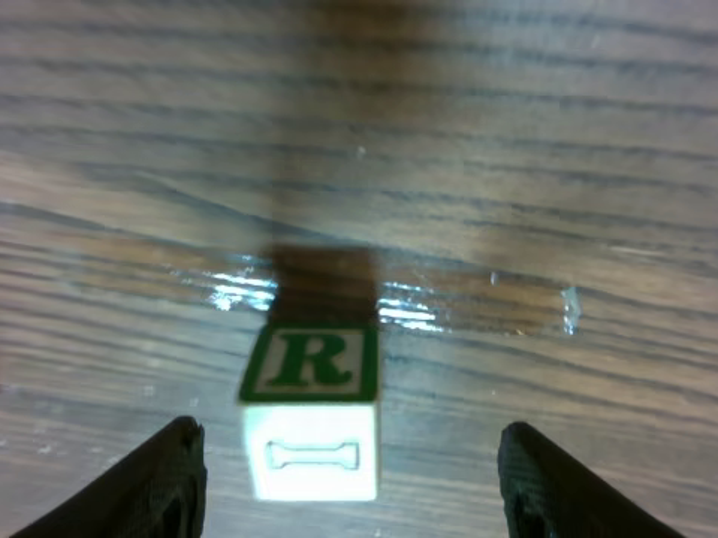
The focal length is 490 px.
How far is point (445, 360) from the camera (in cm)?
13.0
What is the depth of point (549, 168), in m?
0.104
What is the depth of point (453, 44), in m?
0.093
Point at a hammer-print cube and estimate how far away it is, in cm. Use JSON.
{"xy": [310, 383], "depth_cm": 10.3}
